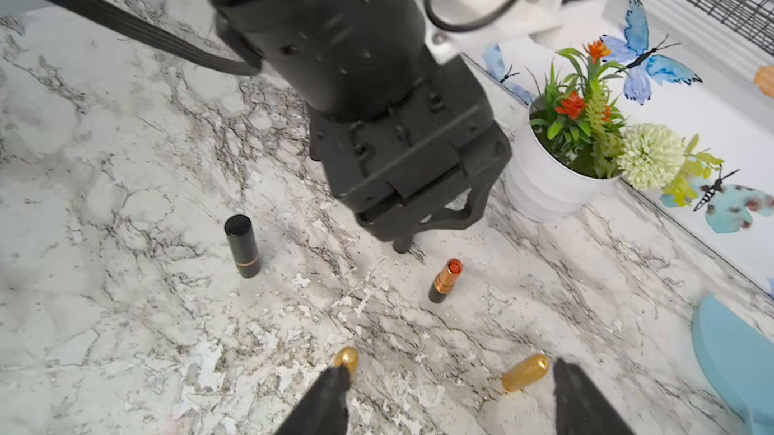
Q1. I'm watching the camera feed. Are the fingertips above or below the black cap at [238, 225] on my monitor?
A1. below

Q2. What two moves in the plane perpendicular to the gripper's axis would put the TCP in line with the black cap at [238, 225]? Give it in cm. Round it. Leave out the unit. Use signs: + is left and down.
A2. 16, 8

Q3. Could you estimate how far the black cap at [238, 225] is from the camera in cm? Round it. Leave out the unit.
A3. 30

